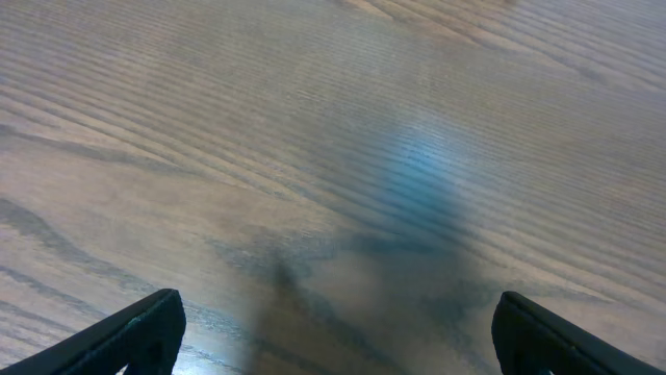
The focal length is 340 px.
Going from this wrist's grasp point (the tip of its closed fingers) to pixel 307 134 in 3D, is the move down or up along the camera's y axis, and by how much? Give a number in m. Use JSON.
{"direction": "up", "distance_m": 0.069}

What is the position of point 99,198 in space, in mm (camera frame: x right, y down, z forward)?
(-135, 6, 191)

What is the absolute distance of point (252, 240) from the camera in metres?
0.190

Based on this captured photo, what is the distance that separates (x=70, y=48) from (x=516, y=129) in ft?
1.053

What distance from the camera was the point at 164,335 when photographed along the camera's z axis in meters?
0.088

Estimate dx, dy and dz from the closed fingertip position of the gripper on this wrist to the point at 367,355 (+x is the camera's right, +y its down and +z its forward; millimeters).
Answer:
(17, 51, 76)

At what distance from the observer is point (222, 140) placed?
21.5 cm

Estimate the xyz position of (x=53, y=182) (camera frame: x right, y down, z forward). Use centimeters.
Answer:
(-16.2, -0.3, 19.2)

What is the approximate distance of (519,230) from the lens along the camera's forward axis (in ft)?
0.685

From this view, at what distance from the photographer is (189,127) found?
216mm

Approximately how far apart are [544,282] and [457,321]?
6.0 centimetres

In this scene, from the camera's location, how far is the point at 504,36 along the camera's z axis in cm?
28.4

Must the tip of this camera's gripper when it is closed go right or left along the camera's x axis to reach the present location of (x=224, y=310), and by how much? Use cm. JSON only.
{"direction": "left", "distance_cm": 5.6}

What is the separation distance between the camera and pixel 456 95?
251 millimetres

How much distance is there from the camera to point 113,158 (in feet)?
0.663

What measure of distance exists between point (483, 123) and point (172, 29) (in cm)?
23.9

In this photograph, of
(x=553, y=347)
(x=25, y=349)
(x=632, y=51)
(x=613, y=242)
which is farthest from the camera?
(x=632, y=51)

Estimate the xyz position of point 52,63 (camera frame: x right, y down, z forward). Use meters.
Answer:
(-0.192, -0.085, 0.227)

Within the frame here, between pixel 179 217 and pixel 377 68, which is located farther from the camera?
pixel 377 68

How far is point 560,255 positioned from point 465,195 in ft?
0.217

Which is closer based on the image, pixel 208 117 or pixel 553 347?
pixel 553 347

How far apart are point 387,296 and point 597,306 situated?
0.406 feet

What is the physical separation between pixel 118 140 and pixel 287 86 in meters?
0.113

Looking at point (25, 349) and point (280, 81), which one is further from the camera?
point (280, 81)

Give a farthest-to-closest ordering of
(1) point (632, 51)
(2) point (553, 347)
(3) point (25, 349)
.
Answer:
1. (1) point (632, 51)
2. (3) point (25, 349)
3. (2) point (553, 347)

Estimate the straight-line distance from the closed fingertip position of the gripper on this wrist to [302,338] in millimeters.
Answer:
89

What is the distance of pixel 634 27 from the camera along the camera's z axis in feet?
1.006
